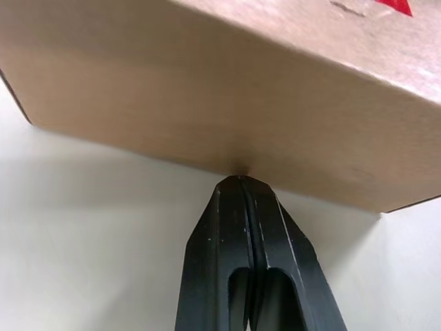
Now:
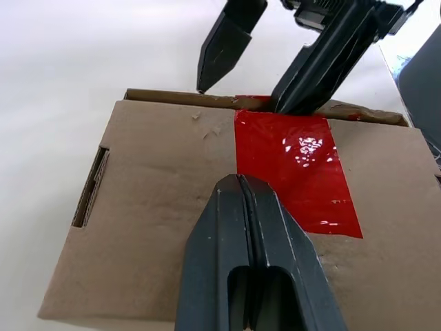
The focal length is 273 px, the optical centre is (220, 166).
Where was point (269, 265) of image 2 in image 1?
on the gripper
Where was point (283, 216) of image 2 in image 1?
on the gripper
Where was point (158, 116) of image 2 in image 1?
out of view
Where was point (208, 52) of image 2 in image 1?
out of view
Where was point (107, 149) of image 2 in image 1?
out of view
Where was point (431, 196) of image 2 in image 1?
out of view
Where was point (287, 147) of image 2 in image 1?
out of view
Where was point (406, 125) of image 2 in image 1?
out of view
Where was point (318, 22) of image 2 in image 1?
out of view
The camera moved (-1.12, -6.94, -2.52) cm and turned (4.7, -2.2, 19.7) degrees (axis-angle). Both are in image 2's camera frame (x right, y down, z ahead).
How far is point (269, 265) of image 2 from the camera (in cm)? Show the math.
Match in image 1: it moves with the camera, so can't triangulate
Depth ~ 5.6 cm
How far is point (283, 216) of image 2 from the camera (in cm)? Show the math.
Match in image 1: it moves with the camera, so can't triangulate
Depth ~ 6.8 cm
